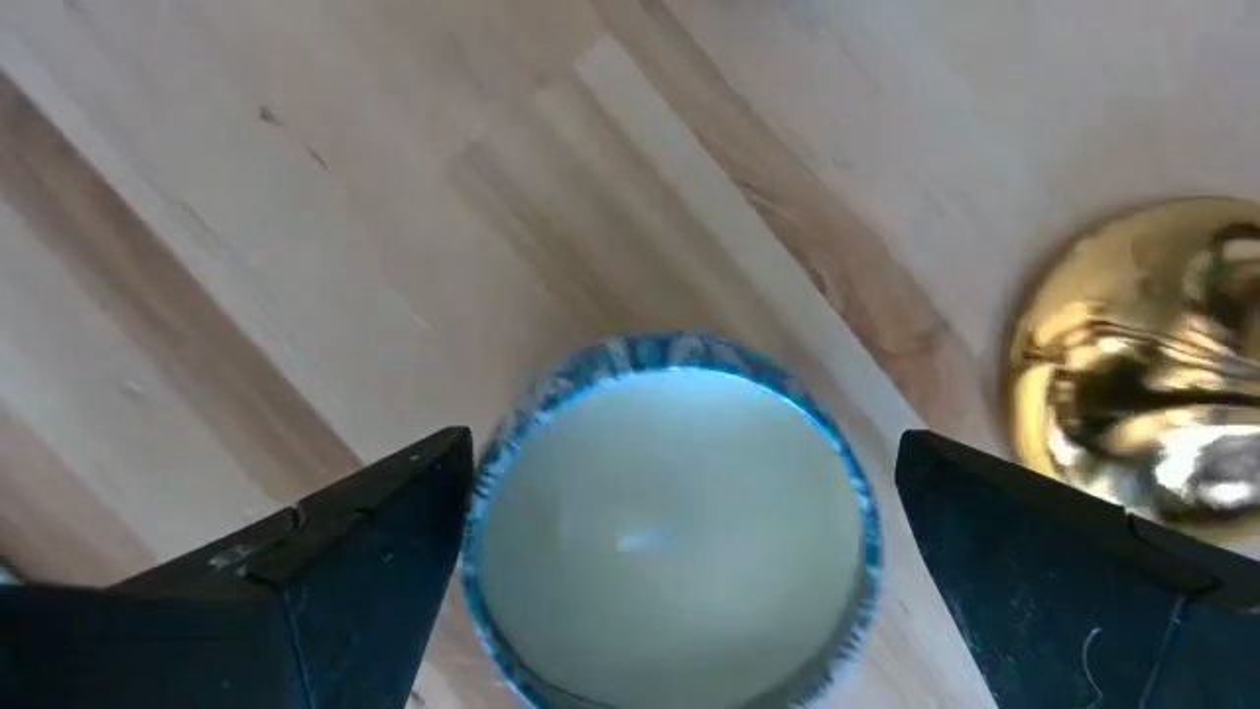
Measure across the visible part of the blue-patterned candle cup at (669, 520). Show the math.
Actual size: about 6.2 cm
Endpoints: (469, 520), (877, 520)
Size in pixels = 877 - 469 = 408 px
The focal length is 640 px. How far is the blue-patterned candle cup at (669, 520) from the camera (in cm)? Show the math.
Depth = focal length * actual size / size in pixels = 640 * 6.2 / 408 = 9.7 cm
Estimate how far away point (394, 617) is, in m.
0.079
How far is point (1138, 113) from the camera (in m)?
0.115
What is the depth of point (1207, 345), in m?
0.108
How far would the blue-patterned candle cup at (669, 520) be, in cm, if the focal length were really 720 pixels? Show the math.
Depth = focal length * actual size / size in pixels = 720 * 6.2 / 408 = 10.9 cm
